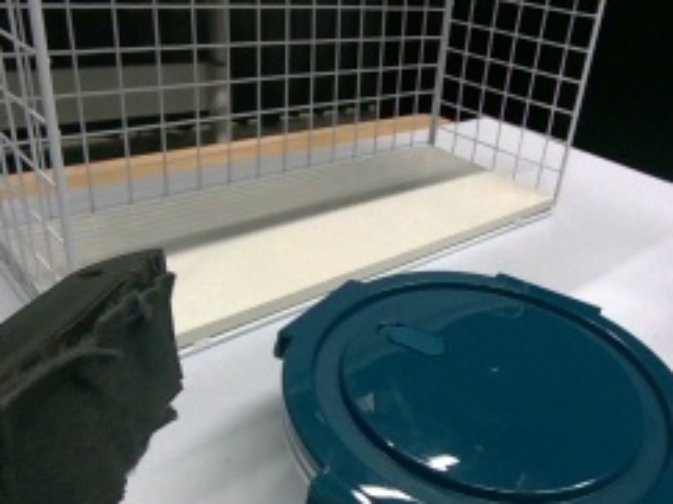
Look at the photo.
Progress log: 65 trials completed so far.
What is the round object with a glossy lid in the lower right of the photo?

A lidded container.

What's nearer the camera in this picture, the point at (344, 294) or the round dark-teal lidded container located at (494, 422)?

the round dark-teal lidded container located at (494, 422)

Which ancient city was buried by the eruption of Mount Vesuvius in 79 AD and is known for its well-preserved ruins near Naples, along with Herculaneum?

Pompeii.

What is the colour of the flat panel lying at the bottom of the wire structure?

The flat panel is cream or off-white.

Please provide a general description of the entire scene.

A wire grid structure with a pale flat panel at its base stands on a white surface. In front of it are a round container with a dark teal lid on the right and a dark, frayed, fabric-like object on the left. The background is mostly dark.

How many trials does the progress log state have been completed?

65 trials.

